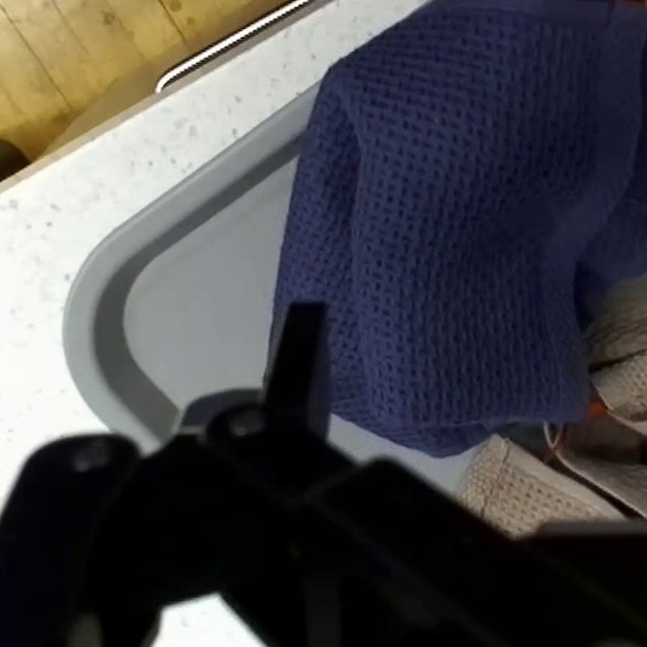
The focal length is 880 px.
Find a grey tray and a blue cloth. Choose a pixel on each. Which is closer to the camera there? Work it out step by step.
Grey tray: pixel (169, 301), depth ~ 35.1 cm
Blue cloth: pixel (507, 141), depth ~ 28.4 cm
Compare the depths: 28.4 < 35.1
Closer: blue cloth
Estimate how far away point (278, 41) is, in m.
0.327
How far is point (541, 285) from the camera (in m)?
0.316
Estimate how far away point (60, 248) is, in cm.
34.0
